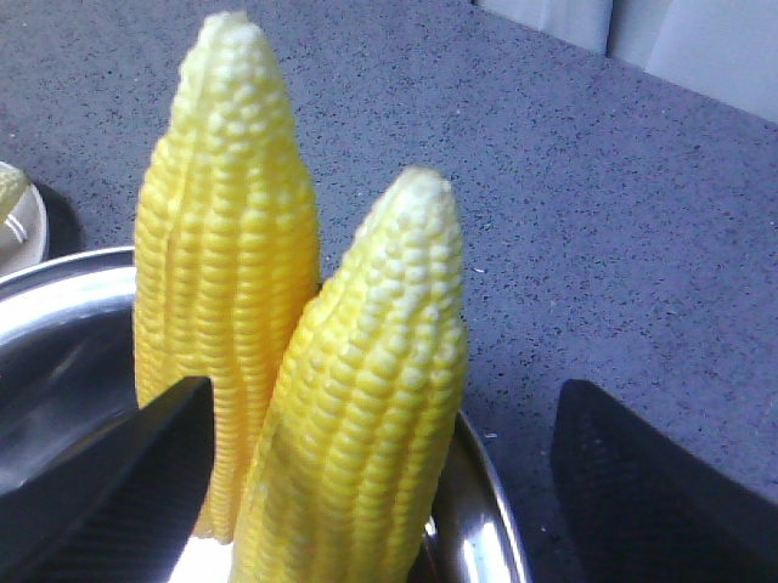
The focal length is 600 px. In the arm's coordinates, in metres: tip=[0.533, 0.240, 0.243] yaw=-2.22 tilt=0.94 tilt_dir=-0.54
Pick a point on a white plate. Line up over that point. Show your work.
White plate: pixel (26, 227)
Going straight down, the gripper lands at: (390, 422)
Gap right in the picture ≈ -0.247 m
Gap up in the picture ≈ 0.185 m
Picture right, in the arm's axes = (cos(yaw), sin(yaw)) = (cos(-2.22), sin(-2.22)) = (-0.605, -0.797)
Picture up, in the arm's axes = (-sin(yaw), cos(yaw)) = (0.797, -0.605)
Move = gap right · picture right + gap up · picture up = -0.247 · (-0.605, -0.797) + 0.185 · (0.797, -0.605) = (0.297, 0.085) m
Goal = tip + move = (0.533, 0.240) + (0.297, 0.085) = (0.830, 0.325) m
Distance to move = √(0.297² + 0.085²) = 0.309 m
Lined up before moving (within 0.02 m)? 0.309 ≥ 0.02, so no
